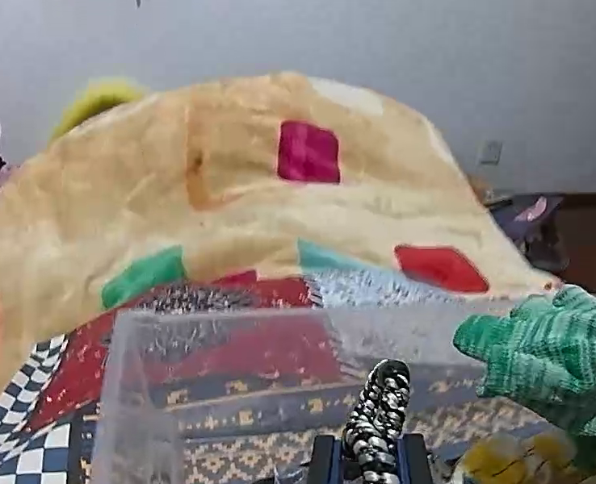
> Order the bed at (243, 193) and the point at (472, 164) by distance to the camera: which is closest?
the bed at (243, 193)
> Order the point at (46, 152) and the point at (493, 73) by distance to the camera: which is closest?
the point at (46, 152)
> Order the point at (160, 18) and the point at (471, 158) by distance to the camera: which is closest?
the point at (160, 18)
